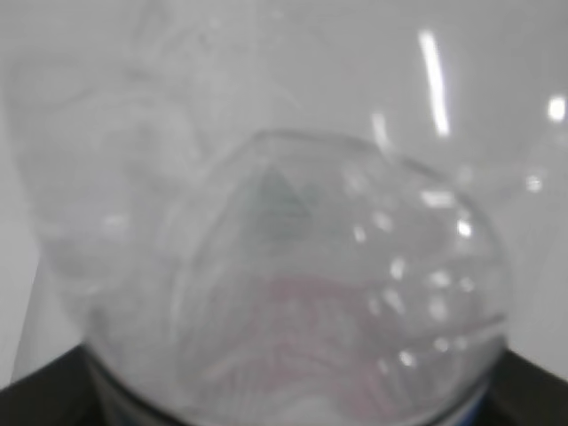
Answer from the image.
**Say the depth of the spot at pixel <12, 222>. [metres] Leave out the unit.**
0.422

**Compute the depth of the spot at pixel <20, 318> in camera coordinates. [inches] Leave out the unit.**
16.0

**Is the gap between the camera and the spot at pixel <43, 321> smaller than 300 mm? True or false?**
false

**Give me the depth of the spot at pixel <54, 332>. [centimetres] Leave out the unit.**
40.1

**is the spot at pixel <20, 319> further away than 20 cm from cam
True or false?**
true

